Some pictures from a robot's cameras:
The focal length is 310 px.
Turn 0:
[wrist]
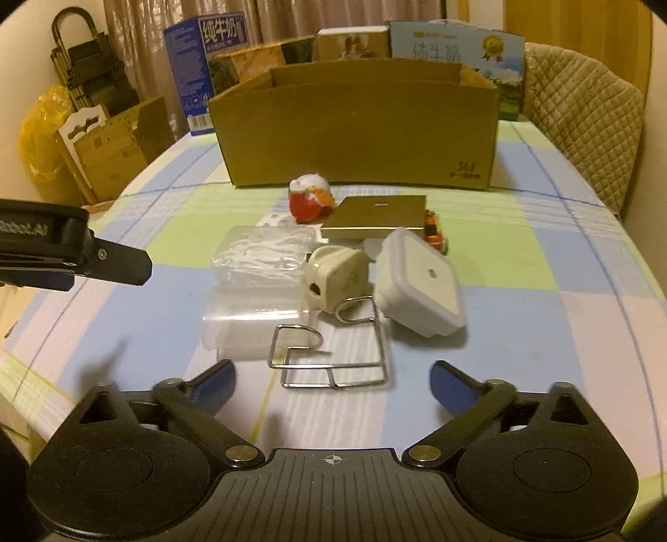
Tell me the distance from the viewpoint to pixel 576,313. 7.9 inches.
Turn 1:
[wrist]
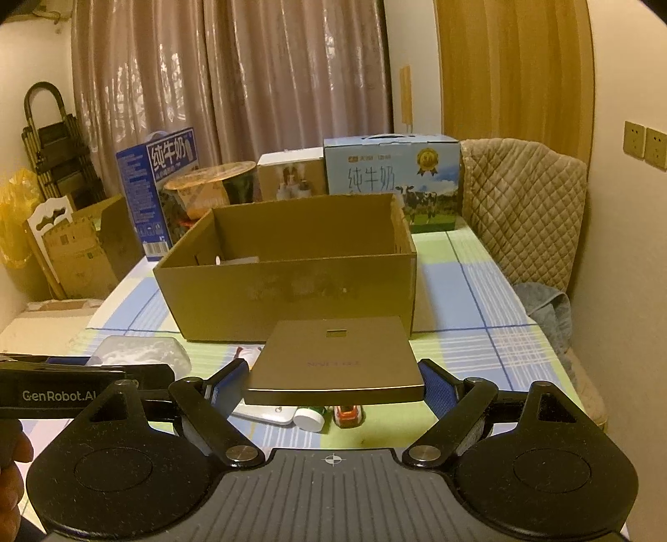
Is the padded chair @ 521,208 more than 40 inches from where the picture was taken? No.
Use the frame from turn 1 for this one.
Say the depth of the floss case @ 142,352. 7.1 inches.
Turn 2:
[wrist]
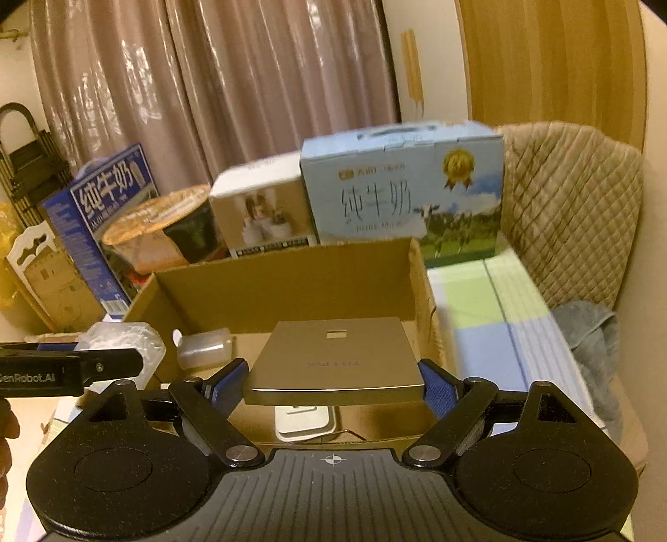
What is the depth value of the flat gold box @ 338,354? 5.5 inches.
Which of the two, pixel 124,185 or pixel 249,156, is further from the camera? Pixel 249,156.
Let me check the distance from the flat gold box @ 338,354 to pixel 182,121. 56.9 inches.
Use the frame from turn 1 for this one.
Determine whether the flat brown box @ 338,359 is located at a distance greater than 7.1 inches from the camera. No.
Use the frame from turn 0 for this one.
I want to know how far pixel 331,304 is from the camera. 8.2 inches.
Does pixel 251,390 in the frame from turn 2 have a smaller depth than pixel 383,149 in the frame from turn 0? Yes.
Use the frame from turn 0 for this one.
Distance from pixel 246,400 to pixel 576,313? 10.4 inches.
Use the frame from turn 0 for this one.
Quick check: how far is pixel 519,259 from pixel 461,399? 8.1 inches.
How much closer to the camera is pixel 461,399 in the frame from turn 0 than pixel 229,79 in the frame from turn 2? 36.9 inches.
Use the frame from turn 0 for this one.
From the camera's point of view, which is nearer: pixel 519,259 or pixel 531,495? Pixel 531,495.
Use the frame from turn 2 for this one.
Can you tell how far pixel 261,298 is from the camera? 14.7 inches.
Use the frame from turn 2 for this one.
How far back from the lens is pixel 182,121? 44.9 inches.
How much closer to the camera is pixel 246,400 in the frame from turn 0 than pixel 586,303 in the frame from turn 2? 13.8 inches.
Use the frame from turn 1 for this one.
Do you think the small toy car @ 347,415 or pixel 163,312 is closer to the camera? The small toy car @ 347,415.
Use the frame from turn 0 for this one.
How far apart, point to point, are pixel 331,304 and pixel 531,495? 6.9 inches.
